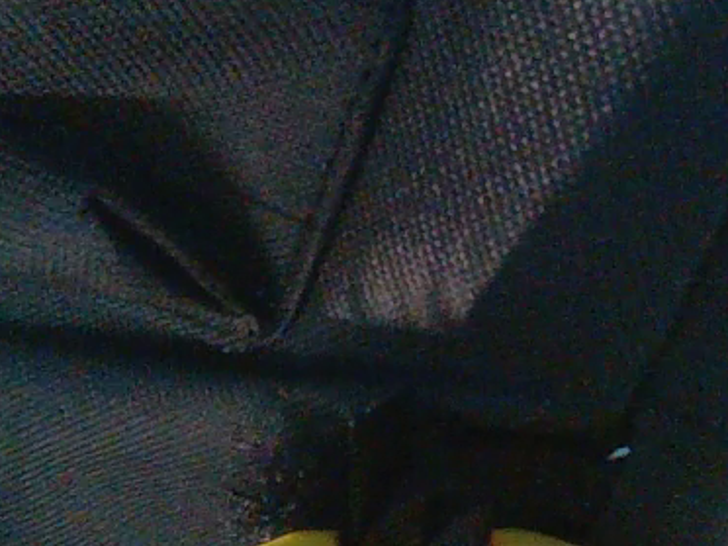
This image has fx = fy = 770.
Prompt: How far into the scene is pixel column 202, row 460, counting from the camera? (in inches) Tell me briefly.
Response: Pixel column 202, row 460 has a depth from the camera of 4.4 in.

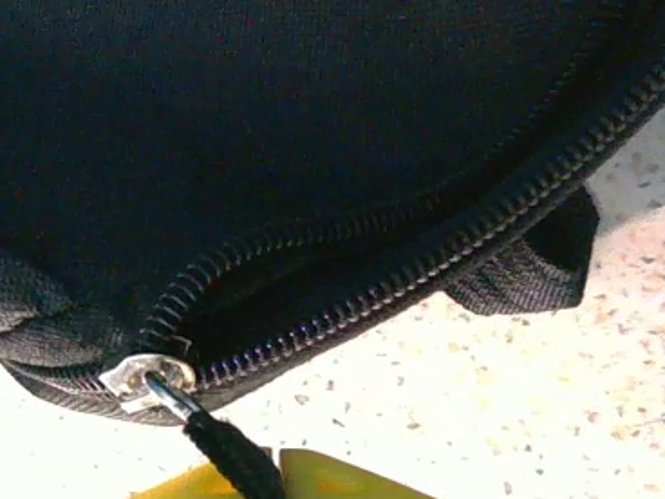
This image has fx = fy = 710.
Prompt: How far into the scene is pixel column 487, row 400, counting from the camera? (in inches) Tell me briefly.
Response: Pixel column 487, row 400 has a depth from the camera of 6.9 in.

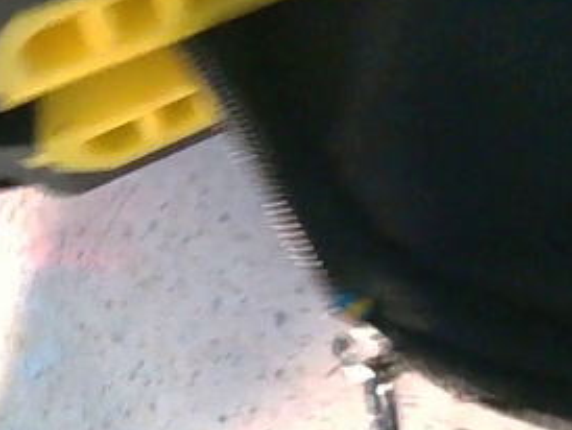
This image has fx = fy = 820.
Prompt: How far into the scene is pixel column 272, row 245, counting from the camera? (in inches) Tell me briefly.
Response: Pixel column 272, row 245 has a depth from the camera of 9.5 in.

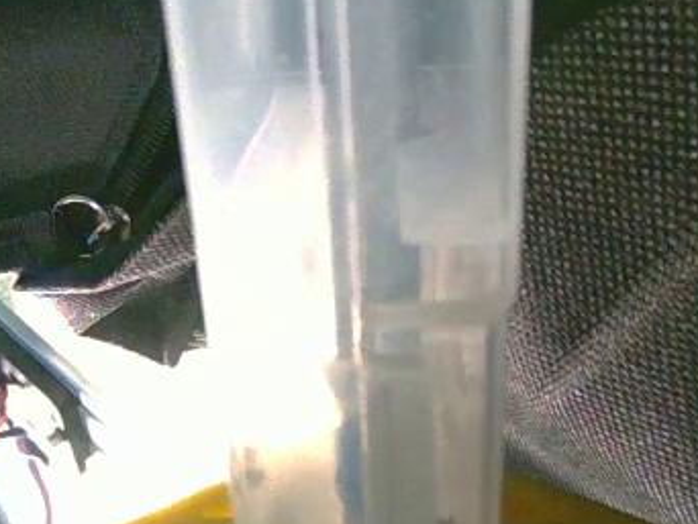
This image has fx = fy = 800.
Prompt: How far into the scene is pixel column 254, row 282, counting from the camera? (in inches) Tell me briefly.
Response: Pixel column 254, row 282 has a depth from the camera of 2.5 in.

